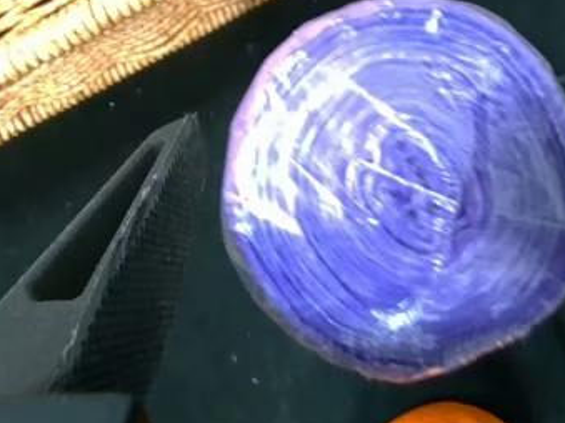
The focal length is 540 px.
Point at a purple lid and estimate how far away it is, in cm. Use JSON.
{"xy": [404, 185], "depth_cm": 8.5}
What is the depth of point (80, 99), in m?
0.189
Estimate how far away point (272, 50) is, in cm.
19.3
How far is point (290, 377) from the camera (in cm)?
19.8
